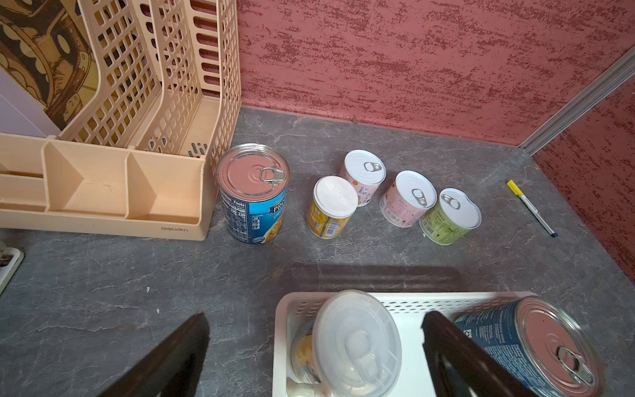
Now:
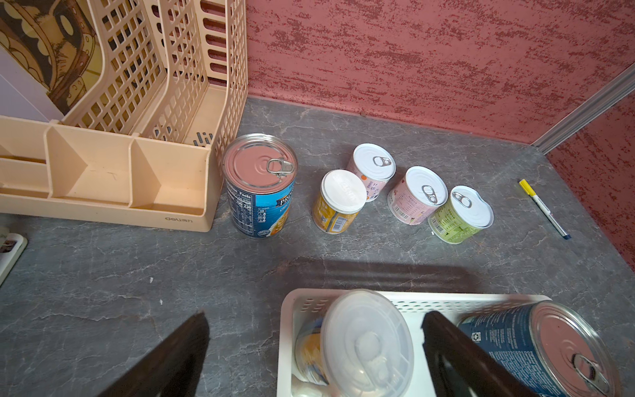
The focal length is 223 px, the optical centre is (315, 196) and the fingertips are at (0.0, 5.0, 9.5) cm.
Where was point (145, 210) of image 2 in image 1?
[141, 221]
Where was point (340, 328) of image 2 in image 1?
[331, 328]
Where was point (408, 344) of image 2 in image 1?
[396, 341]
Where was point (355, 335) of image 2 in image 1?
[345, 335]
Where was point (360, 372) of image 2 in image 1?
[351, 369]
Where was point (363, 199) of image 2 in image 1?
[354, 204]
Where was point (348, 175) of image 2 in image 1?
[339, 181]
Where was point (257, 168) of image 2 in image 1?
[250, 177]
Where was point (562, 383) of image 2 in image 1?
[547, 374]
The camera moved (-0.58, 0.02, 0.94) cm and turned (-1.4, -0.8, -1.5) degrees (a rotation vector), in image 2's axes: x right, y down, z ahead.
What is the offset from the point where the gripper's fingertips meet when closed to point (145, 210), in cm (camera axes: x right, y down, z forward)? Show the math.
Same point in image 1: (141, 221)
Lens distortion: small
With the camera's turn undone = (141, 221) rotated by (1.4, 0.8, 1.5) degrees = (146, 211)
Parallax in x = 146 − 145 = 1 px, too small to triangulate
Depth ≈ 26.2 cm
Right of the camera = (x − centre x) × depth ÷ focal length = (145 − 315) × 26.2 ÷ 223 = -20.0 cm
Down from the camera = (y − centre y) × depth ÷ focal length = (210 − 196) × 26.2 ÷ 223 = 1.6 cm
Offset = (right, down, depth) − fingertips = (-20.0, 1.6, 26.2) − (0.0, 5.0, 9.5) = (-20.0, -3.4, 16.7) cm
Between the fingers? no
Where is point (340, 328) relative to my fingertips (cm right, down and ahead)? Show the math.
Same point in image 1: (331, 328)
Lens distortion: small
With the camera's turn undone = (331, 328) rotated by (1.4, 0.8, 1.5) degrees = (331, 321)
Parallax in x = 331 − 340 = -9 px, too small to triangulate
Depth ≈ 15.2 cm
Right of the camera ≈ 1.7 cm
Down from the camera ≈ 8.4 cm
Offset = (right, down, depth) − fingertips = (1.7, 8.4, 15.2) − (0.0, 5.0, 9.5) = (1.7, 3.4, 5.7) cm
Between the fingers? no
